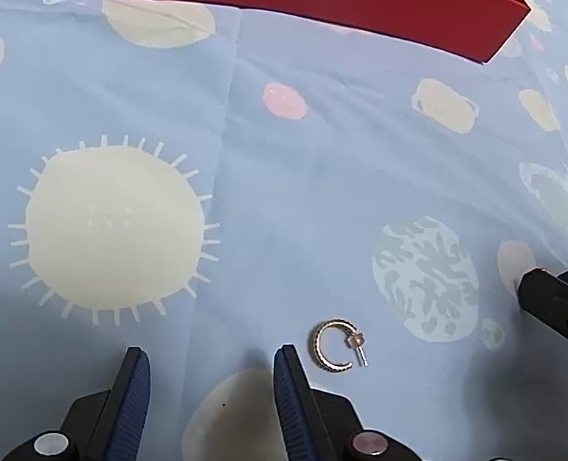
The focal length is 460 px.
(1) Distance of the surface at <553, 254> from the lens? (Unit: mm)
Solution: 201 millimetres
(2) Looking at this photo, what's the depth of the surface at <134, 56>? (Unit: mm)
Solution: 172 millimetres
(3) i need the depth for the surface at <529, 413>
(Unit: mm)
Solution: 160 millimetres
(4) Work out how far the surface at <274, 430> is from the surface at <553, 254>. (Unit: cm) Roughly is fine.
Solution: 16 centimetres
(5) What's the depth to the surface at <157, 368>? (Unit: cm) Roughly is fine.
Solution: 13 centimetres
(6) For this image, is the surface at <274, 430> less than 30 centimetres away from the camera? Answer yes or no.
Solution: yes
